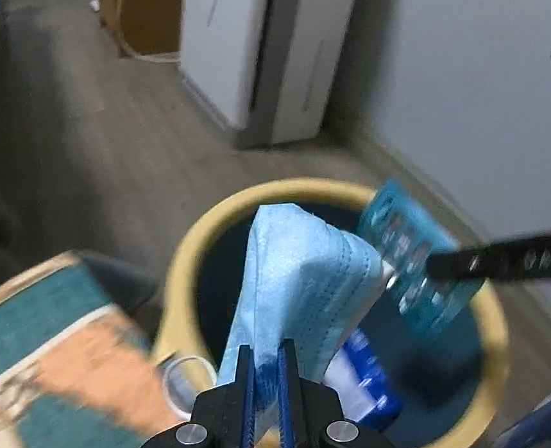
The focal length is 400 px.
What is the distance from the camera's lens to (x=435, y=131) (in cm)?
72.7

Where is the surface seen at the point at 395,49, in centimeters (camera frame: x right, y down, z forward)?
(25.0, -37.0, 74.7)

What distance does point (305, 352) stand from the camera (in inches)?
4.91

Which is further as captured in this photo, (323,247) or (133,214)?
(133,214)

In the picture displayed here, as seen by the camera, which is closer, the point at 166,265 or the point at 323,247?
the point at 323,247

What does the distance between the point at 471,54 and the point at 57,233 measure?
78.9 cm

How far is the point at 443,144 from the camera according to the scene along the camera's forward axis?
2.361 feet

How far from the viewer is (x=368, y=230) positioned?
0.884ft

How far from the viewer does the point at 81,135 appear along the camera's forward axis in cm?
82.0

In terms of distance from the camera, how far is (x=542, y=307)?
1.904ft

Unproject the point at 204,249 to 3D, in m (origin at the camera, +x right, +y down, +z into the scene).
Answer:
(-0.051, 0.018, 0.283)

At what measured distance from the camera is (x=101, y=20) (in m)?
1.399

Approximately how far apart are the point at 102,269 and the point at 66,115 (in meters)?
0.712

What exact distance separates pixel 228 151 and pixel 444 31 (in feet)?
1.684

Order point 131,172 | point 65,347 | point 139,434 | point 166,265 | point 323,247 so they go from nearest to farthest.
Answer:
point 323,247 < point 139,434 < point 65,347 < point 166,265 < point 131,172

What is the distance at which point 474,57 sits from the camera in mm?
599

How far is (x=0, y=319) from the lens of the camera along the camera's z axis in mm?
232

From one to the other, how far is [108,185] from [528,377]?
0.848 metres

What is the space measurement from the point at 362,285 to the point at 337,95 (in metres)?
0.887

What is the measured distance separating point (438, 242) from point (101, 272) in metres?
0.296

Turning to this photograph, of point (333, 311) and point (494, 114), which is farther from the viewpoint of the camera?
point (494, 114)

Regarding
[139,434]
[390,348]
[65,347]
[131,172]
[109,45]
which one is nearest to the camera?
[139,434]

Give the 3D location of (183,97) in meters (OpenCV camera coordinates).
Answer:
(-0.244, -0.342, 1.009)
